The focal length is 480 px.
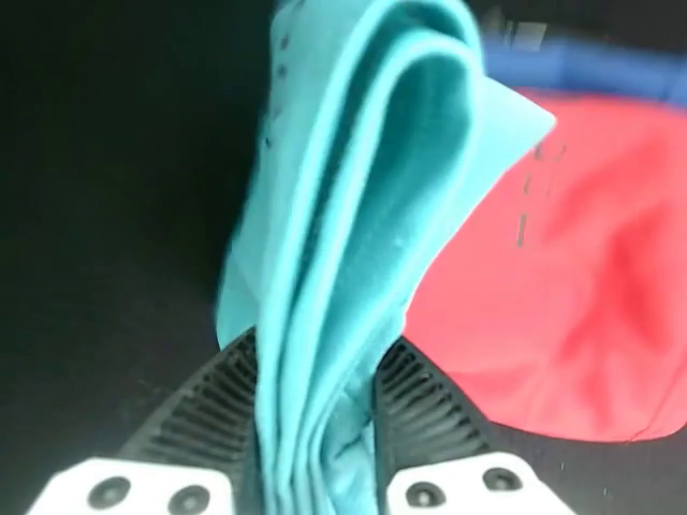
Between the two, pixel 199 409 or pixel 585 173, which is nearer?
pixel 199 409

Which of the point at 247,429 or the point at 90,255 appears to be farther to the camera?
the point at 90,255

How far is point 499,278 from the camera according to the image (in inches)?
8.20

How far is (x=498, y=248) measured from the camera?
20.5 cm

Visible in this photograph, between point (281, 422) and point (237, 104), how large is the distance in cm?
17.9

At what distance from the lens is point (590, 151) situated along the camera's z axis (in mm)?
204

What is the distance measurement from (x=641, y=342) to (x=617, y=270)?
0.033 m

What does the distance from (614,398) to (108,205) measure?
25.3 centimetres

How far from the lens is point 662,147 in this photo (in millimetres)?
206

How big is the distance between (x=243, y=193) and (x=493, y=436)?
0.182 metres

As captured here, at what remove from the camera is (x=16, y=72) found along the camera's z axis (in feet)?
0.748

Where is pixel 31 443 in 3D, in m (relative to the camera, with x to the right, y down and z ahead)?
(-0.163, 0.093, 0.241)

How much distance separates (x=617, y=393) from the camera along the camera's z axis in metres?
0.216

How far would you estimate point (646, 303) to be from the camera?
8.32 inches

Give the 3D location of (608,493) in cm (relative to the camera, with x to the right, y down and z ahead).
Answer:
(14.0, 13.1, 27.1)

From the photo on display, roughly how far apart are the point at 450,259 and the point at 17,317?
211 mm

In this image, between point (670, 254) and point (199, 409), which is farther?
point (670, 254)

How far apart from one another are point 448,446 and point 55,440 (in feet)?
0.777

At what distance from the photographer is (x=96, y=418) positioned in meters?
0.244

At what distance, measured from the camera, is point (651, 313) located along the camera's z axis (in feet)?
0.693

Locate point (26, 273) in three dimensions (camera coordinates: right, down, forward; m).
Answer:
(-0.162, 0.007, 0.238)
